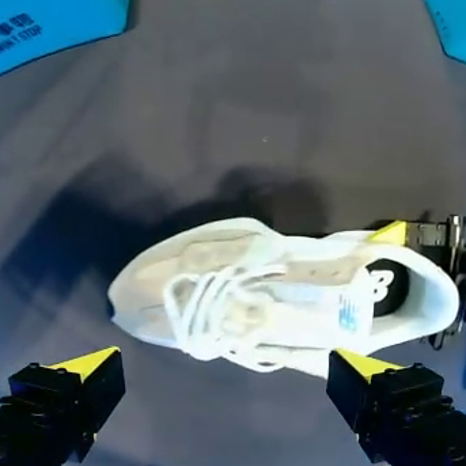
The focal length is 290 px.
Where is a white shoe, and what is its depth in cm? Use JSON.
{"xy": [243, 292], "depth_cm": 18.5}
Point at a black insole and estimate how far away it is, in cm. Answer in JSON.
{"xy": [397, 292], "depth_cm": 23.8}
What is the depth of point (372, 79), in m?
0.25
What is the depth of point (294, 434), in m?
0.31
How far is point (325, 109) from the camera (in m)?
0.25
